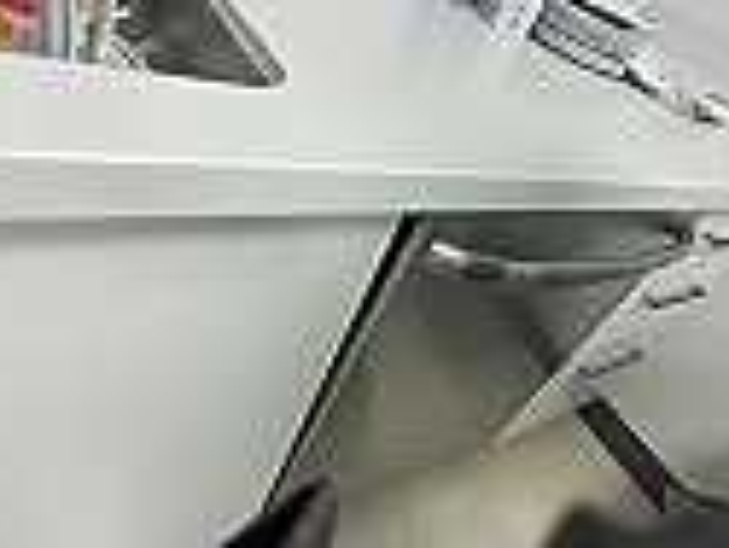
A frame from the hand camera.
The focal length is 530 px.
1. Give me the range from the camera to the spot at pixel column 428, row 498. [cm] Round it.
That's 123 cm.
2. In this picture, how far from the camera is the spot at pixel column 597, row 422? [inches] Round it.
60 in, roughly.
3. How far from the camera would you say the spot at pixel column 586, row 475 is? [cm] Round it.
The spot at pixel column 586, row 475 sits about 143 cm away.
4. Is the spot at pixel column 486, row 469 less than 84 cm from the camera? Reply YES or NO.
NO
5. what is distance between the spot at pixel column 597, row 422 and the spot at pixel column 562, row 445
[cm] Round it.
~14 cm
